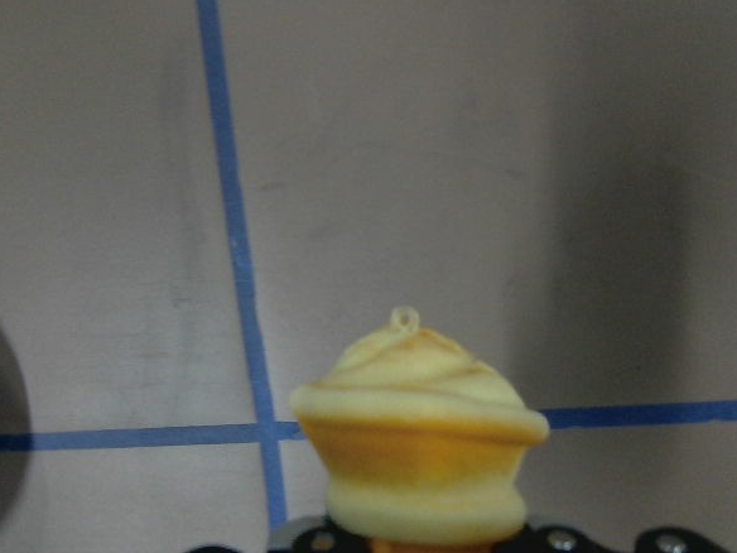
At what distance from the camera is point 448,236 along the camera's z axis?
26.9 cm

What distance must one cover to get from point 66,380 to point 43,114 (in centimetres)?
13.4

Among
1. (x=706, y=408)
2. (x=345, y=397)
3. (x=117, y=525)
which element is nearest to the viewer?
(x=345, y=397)

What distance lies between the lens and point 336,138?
0.880 feet

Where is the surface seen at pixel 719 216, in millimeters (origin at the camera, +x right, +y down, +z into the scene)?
(152, -26, 254)

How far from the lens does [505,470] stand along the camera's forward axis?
0.12m

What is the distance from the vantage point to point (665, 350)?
265 mm

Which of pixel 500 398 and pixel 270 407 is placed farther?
pixel 270 407

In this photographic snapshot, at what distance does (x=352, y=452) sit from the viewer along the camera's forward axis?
0.358 feet

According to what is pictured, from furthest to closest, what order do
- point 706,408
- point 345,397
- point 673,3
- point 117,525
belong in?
1. point 117,525
2. point 706,408
3. point 673,3
4. point 345,397

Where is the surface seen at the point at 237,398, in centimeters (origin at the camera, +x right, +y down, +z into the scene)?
(-6.5, 6.1, 29.3)

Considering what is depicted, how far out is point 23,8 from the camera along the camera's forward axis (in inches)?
10.89

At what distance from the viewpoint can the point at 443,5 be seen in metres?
0.26

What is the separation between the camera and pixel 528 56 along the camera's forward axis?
254 millimetres

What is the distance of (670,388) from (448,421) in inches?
7.98

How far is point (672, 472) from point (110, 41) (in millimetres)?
330

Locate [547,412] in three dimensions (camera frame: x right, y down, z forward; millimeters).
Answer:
(84, 64, 275)

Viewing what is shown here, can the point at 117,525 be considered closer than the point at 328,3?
No

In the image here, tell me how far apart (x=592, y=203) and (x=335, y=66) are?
0.13 meters

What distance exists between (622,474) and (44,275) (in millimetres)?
299

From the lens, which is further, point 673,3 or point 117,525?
point 117,525

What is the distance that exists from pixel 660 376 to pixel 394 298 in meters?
0.13

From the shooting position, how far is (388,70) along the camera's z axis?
0.26 metres
